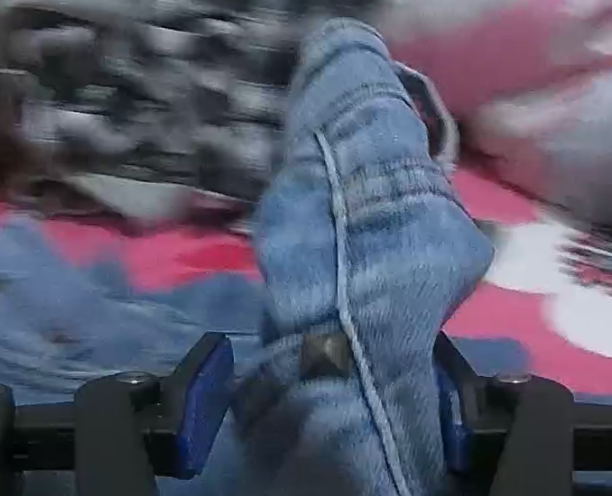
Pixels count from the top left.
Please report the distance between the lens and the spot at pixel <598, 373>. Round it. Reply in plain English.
Seen from the camera, the spot at pixel <598, 373> lies at a depth of 0.36 m.
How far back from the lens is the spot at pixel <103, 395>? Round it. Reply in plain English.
The spot at pixel <103, 395> has a depth from the camera of 0.09 m.
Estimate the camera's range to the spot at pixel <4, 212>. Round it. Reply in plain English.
The camera is separated from the spot at pixel <4, 212> by 0.51 m.
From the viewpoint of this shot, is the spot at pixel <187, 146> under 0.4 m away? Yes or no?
No.
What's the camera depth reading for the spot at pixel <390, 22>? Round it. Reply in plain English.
The spot at pixel <390, 22> lies at roughly 0.55 m from the camera.
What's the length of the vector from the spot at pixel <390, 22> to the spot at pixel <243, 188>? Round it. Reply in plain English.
Taking depth into account, the spot at pixel <390, 22> and the spot at pixel <243, 188> are 0.19 m apart.
